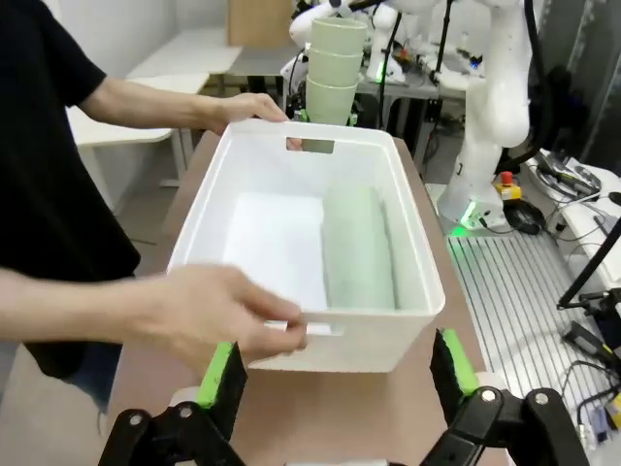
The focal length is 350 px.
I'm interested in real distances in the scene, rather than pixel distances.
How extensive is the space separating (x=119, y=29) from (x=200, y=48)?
586mm

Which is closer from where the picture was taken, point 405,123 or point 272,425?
point 272,425

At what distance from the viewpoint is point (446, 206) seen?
3.208ft

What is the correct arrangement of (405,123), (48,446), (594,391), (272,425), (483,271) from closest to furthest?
(272,425) → (594,391) → (483,271) → (48,446) → (405,123)

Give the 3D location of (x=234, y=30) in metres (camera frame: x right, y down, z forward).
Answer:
(-0.521, -1.379, 1.997)

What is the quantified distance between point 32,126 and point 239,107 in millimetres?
321

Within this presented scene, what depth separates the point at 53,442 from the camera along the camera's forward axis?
104.4 cm

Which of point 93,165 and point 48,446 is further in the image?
point 93,165

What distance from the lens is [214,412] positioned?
0.098 metres

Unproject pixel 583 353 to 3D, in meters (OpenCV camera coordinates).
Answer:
(0.683, 0.288, 0.670)

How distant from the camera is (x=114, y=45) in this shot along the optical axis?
1.723m

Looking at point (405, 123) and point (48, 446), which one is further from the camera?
point (405, 123)

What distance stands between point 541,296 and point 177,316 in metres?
0.912

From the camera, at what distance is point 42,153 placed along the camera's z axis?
387 millimetres

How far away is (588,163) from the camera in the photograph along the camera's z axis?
8.211 ft

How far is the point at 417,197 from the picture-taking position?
32.34 inches

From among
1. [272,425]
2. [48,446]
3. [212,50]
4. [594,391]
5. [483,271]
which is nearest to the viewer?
[272,425]

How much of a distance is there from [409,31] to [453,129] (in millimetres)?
974

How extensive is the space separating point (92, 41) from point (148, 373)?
195.2 cm

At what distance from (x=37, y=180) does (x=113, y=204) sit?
1844mm

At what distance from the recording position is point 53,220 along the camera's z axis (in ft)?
1.410

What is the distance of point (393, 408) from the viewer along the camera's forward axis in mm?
467

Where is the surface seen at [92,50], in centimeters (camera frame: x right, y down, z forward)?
(-125.5, -107.4, 151.5)
